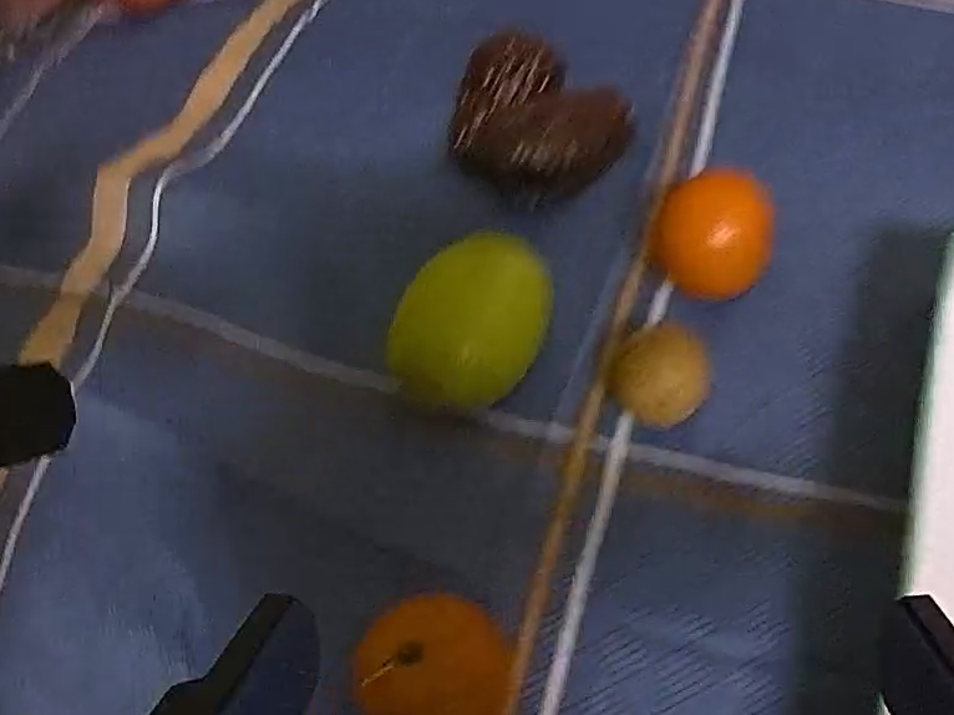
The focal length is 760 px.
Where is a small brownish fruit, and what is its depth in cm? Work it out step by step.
Position in the image: (659, 371)
Endpoints: (632, 417), (689, 331)
Apparent size = sqrt((689 - 632)^2 + (417 - 331)^2) = 103 px
Actual size ≈ 2.6 cm
Distance = focal length * actual size / apparent size = 760 * 2.6 / 103 = 19.2 cm
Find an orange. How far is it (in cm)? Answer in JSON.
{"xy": [432, 670], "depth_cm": 15.0}
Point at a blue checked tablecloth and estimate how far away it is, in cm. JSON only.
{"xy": [295, 537], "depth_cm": 19.6}
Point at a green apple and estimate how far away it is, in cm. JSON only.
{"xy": [470, 319], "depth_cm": 18.6}
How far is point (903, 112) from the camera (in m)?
0.237
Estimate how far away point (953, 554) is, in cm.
16.8
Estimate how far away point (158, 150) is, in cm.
29.0
